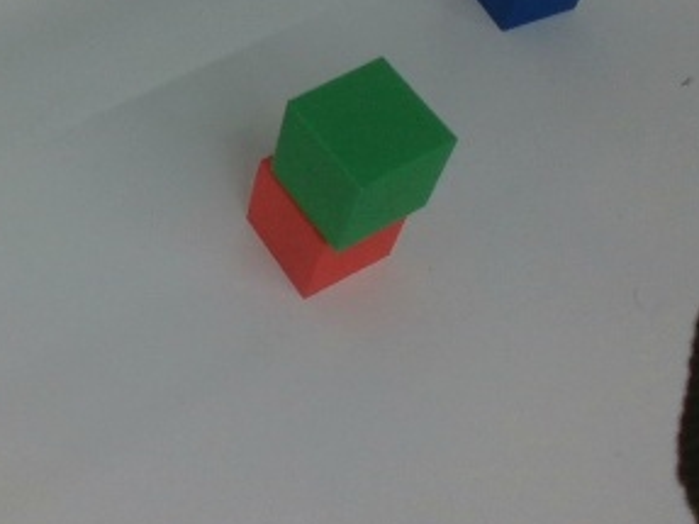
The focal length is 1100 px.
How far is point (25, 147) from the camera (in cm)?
53.0
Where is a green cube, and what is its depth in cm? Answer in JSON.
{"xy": [368, 145], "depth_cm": 43.0}
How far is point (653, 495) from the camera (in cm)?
45.9
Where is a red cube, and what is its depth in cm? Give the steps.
Location: (310, 230)
Edge pixels: (248, 208), (369, 265)
Span in pixels = √((369 - 248)² + (265 - 208)²) = 134 px
Actual span ≈ 6.1 cm
Depth = focal length × actual span / span in pixels = 1100 × 6.1 / 134 = 50.1 cm
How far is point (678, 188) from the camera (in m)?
0.552
